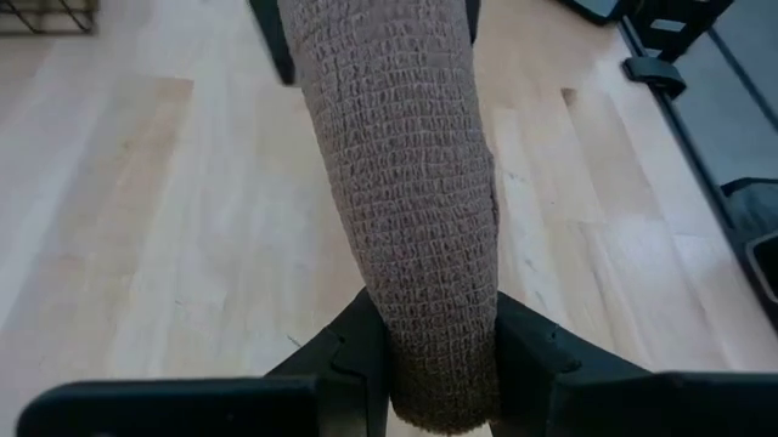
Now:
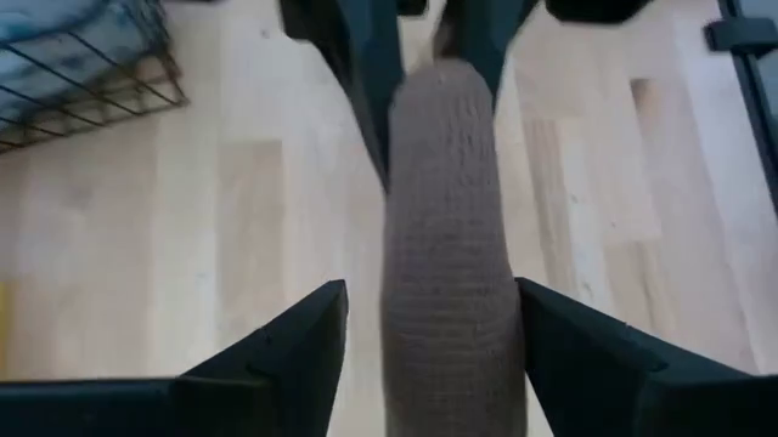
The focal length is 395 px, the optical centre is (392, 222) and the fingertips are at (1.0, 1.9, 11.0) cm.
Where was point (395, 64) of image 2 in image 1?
out of view
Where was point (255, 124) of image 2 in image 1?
[169, 62]
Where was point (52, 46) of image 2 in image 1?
out of view
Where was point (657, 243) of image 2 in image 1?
[601, 226]
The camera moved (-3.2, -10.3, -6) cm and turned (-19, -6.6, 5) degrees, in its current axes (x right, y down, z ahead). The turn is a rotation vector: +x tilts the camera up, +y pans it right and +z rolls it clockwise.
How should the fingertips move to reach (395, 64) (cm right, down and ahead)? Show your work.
Match in image 1: out of view, so can't triangulate
Estimated depth: about 9.8 cm
Right of the camera = (x - centre x) * depth / focal length = (395 - 392) * 9.8 / 395 = 0.1 cm
Down from the camera = (y - centre y) * depth / focal length = (64 - 222) * 9.8 / 395 = -3.9 cm
Offset = (right, down, depth) - fingertips = (0.1, -3.9, 9.8) - (1.0, 1.9, 11.0) = (-0.9, -5.8, -1.2) cm
Between the fingers? no
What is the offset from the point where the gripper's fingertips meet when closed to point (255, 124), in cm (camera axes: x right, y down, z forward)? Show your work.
Match in image 1: (169, 62)
Lens distortion: small
With the camera's turn undone = (169, 62) rotated by (19, 6.6, -5) degrees = (167, -80)
Parallax in y = -80 - 124 = -204 px
Pixels from centre = -80 - 222 = -302 px
Depth = (focal length * move down - pixels from centre * move ahead) / parallax = (395 * (-10.3) - (-302) * (-6)) / (-204) = (-4068.5 - 1812) / (-204) = -5880.5 / (-204) = 28.8 cm
Right of the camera = (x - centre x) * depth / focal length = (255 - 392) * 28.8 / 395 = -10.0 cm
Down from the camera = (y - centre y) * depth / focal length = (124 - 222) * 28.8 / 395 = -7.1 cm
Offset = (right, down, depth) - fingertips = (-10.0, -7.1, 28.8) - (1.0, 1.9, 11.0) = (-11.0, -9.0, 17.8) cm
Between the fingers? no
